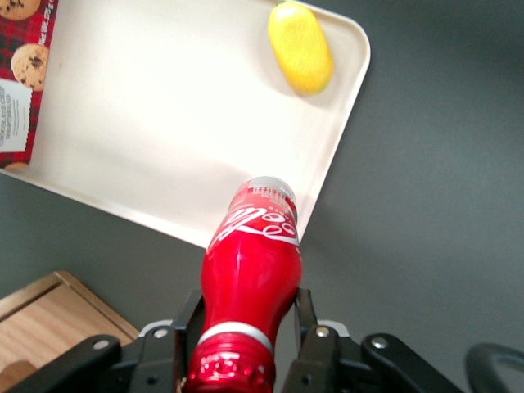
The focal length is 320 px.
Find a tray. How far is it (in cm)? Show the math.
Location: (169, 106)
Edge pixels: (50, 56), (334, 152)
Apparent size = sqrt((334 - 50)^2 + (152 - 56)^2) = 300 px
Physical size: about 32.6 cm
Distance from the camera = focal length * physical size / apparent size = 320 * 32.6 / 300 = 34.8 cm
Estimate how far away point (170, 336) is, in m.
0.108
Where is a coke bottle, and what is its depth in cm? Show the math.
Location: (251, 266)
Edge pixels: (201, 280), (294, 294)
Apparent size = sqrt((294 - 201)^2 + (294 - 280)^2) = 94 px
Physical size: about 4.3 cm
Distance from the camera = focal length * physical size / apparent size = 320 * 4.3 / 94 = 14.6 cm
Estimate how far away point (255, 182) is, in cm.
23.8
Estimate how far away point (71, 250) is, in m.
0.389
